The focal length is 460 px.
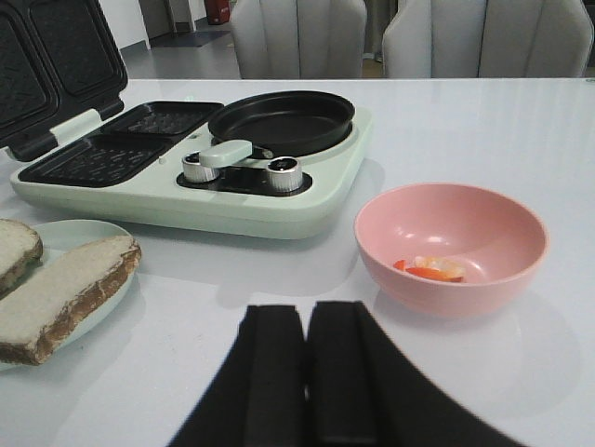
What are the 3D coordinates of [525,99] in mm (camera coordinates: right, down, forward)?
(353, -173, 705)

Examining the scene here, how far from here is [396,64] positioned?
1.190 m

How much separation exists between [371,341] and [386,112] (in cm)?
65.9

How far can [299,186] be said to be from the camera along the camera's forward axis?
40.4cm

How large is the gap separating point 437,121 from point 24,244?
1.763ft

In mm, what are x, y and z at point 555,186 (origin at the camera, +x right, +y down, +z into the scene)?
(273, -27, 483)

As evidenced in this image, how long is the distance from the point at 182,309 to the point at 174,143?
0.219 meters

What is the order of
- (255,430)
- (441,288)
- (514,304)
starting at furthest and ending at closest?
(514,304) > (441,288) > (255,430)

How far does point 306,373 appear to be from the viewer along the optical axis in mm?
92

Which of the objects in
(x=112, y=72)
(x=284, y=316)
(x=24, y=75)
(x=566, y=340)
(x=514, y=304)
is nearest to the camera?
(x=284, y=316)

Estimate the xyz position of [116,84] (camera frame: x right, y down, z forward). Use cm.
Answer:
(-25.0, -18.0, 64.6)

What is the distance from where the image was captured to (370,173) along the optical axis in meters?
0.544

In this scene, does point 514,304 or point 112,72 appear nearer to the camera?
point 514,304

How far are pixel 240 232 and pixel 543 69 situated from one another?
1002 mm

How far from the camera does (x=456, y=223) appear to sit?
1.263ft

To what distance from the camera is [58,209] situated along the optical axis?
475 millimetres

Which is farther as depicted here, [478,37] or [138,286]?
[478,37]

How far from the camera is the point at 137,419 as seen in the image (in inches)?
11.38

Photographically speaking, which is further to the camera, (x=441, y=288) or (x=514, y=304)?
(x=514, y=304)

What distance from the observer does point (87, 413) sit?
29.6 centimetres

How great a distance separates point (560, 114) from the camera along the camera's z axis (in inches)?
25.36

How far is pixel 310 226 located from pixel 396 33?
0.943 m
